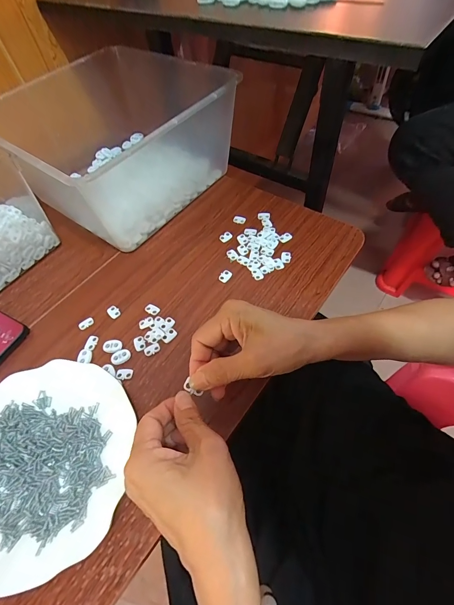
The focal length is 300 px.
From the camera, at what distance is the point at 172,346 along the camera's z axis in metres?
0.362

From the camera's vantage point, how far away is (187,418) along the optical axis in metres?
0.241

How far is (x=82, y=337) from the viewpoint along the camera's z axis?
376 millimetres

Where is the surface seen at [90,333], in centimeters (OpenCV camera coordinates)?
(-17.1, 3.9, 37.9)

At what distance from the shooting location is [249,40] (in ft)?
1.113

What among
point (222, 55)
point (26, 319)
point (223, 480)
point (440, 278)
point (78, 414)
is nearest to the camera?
point (223, 480)

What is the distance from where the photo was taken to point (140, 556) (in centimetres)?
25.5

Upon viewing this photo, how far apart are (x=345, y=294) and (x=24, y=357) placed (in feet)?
2.984

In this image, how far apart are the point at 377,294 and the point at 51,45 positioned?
3.334 feet

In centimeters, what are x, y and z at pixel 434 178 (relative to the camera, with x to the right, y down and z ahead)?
(42.5, -25.3, 61.7)

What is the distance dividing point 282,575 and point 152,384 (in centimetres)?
24.8

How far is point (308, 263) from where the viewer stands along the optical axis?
0.412 meters

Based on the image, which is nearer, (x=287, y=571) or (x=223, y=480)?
(x=223, y=480)

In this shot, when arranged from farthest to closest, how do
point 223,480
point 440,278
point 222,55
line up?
point 440,278
point 222,55
point 223,480

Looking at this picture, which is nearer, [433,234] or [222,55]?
[222,55]

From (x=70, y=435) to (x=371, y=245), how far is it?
1117 millimetres

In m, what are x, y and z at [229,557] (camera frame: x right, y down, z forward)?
(0.001, 0.150, 0.178)

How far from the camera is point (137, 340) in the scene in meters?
0.366

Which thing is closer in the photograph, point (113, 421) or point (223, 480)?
point (223, 480)

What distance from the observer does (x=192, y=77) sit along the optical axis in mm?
475

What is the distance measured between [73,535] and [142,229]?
1.197 ft

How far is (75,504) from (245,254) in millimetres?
335

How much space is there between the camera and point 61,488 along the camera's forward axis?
280 mm
